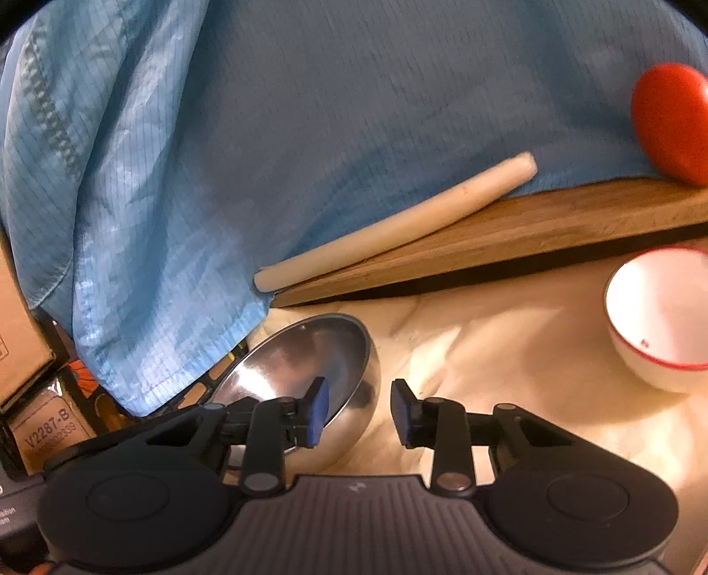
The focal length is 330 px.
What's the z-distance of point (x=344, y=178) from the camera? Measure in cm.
Approximately 23.5 centimeters.
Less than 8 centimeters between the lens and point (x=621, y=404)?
No
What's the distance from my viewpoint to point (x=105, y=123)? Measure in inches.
Its depth is about 5.2 inches.
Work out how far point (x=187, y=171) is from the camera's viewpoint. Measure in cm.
Maybe 22.3 centimeters.
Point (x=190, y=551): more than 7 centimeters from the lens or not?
No
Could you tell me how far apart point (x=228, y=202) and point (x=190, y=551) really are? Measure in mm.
Looks like 261 millimeters.
